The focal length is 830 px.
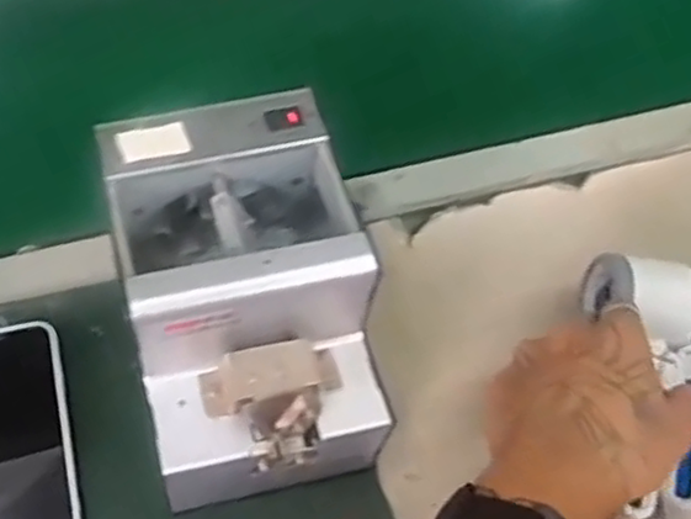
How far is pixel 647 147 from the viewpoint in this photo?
25.92 inches

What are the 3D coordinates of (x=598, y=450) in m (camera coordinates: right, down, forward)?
(0.114, 0.089, 0.404)

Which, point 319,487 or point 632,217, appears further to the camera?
point 632,217

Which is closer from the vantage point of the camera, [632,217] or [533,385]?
[533,385]

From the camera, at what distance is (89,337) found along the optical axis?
1.677ft

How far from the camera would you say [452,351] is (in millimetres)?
569

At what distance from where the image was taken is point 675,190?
2.059 feet

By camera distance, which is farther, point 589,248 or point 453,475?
point 589,248

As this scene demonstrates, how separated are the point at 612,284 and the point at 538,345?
0.310 ft

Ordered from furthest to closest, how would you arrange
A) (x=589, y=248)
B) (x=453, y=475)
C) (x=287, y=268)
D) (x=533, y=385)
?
(x=589, y=248)
(x=453, y=475)
(x=533, y=385)
(x=287, y=268)

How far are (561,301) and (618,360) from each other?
0.139 meters

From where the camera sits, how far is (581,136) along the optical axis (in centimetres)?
65.2

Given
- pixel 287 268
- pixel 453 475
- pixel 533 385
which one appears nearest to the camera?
pixel 287 268

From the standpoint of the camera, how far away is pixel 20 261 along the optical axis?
52.3 centimetres

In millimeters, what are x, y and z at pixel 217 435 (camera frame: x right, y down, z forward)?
(-67, 91, 420)

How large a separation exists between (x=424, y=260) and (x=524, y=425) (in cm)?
17.8

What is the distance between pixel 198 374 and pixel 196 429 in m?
0.029

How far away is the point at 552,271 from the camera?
1.934ft

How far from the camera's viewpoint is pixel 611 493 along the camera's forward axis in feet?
1.315

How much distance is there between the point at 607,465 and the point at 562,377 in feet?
0.158

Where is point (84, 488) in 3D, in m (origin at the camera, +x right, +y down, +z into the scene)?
(-0.153, 0.134, 0.465)

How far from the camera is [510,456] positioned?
424 millimetres

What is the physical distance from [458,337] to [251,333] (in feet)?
0.605
